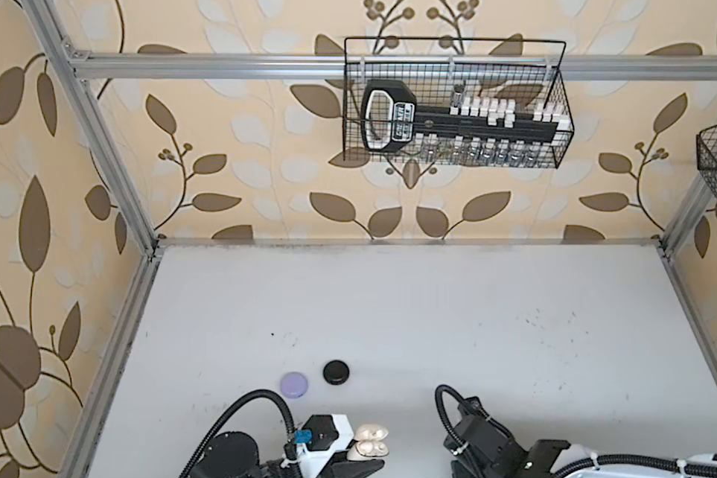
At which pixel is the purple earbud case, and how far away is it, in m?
(294, 385), 0.991 m
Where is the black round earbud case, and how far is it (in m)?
(335, 372), 1.003 m
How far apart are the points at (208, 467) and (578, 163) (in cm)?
91.4
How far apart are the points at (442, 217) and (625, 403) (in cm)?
52.9
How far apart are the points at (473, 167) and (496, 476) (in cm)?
67.4
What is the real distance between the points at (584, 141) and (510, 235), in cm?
26.5
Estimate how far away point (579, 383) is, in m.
1.01
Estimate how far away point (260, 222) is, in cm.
122.3
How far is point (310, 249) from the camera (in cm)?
122.2
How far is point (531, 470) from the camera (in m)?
0.65
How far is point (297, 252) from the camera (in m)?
1.22
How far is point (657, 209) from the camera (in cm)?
118.7
